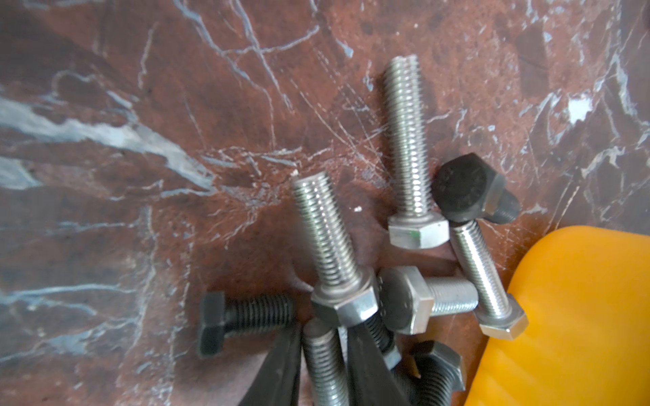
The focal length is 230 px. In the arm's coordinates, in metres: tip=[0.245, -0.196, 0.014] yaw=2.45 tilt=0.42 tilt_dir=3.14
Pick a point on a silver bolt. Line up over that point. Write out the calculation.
Silver bolt: pixel (327, 381)
Spot straight below the gripper: (323, 331)
Error right in the picture ≈ -0.003 m
Error up in the picture ≈ -0.013 m
Picture right, in the arm's axes = (cos(yaw), sin(yaw)) = (cos(2.45), sin(2.45)) = (-0.770, 0.638)
Picture up, in the arm's axes = (-sin(yaw), cos(yaw)) = (-0.638, -0.770)
Move = error right × picture right + error up × picture up = -0.003 × (-0.770, 0.638) + (-0.013) × (-0.638, -0.770) = (0.011, 0.008) m
New position = tip + move = (0.245, -0.196) + (0.011, 0.008) = (0.256, -0.188) m
Length of the move = √(0.011² + 0.008²) = 0.014 m
Lined up to begin with (within 0.02 m)? 0.014 < 0.02, so yes
